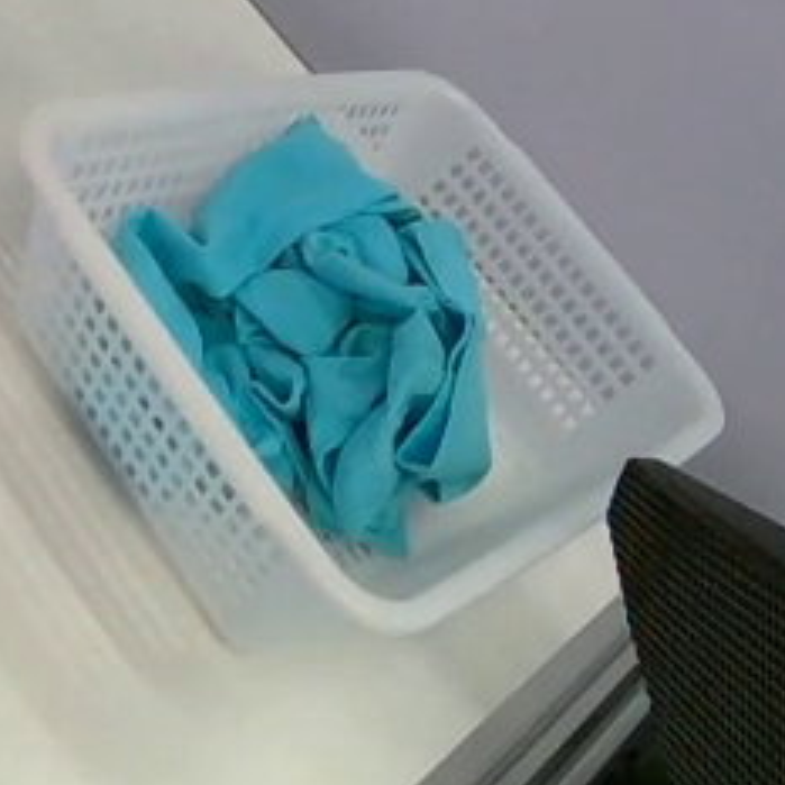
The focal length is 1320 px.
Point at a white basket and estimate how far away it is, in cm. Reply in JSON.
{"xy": [598, 389], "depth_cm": 73.9}
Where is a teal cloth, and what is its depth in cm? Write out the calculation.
Location: (321, 304)
Edge pixels: (234, 165), (464, 493)
Apparent span = sqrt((464 - 234)^2 + (493 - 165)^2) = 401 px
Physical span: about 19.5 cm
Depth = focal length * physical span / apparent span = 1320 * 19.5 / 401 = 64.2 cm
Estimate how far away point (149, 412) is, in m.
0.53
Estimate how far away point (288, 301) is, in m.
0.62
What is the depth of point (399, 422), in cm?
59.8
